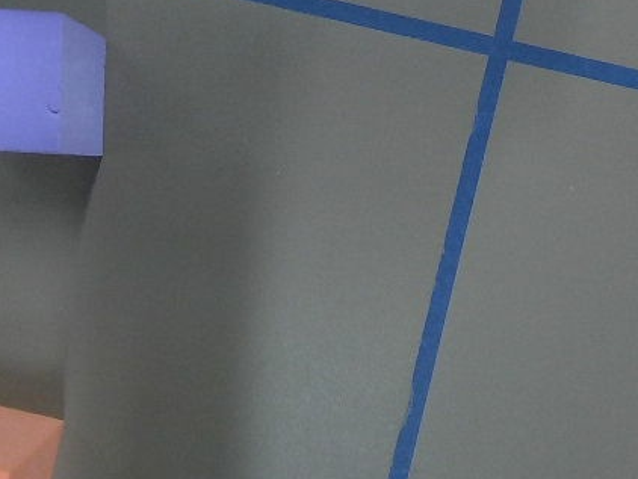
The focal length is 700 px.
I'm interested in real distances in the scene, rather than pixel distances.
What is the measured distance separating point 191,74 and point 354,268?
131mm

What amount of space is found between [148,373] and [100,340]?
3.1cm

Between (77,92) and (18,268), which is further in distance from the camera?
(18,268)

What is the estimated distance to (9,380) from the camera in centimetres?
37.4

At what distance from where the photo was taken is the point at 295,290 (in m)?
0.37

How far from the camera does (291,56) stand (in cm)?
35.5

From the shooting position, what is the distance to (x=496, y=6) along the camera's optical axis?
0.35 m

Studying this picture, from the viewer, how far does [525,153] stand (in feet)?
1.18

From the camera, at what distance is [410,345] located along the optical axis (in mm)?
370

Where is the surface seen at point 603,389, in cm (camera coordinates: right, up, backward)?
(15.1, -7.9, -37.2)

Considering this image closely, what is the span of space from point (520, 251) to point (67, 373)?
0.25m

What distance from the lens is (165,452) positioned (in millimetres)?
377

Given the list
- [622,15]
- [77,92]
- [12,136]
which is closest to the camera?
[12,136]

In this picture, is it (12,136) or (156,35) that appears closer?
(12,136)

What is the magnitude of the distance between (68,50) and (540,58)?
230mm

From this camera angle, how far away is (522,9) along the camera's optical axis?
351 mm

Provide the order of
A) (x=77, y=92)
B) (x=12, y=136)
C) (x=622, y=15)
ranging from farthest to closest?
(x=622, y=15) → (x=77, y=92) → (x=12, y=136)

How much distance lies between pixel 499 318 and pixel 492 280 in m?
0.02

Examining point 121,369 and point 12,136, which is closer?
point 12,136

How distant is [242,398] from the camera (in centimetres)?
37.4

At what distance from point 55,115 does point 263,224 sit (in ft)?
0.38

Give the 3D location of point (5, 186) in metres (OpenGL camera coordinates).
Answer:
(-0.162, 0.028, -0.363)

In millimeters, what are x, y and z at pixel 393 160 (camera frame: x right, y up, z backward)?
(39, 41, -360)
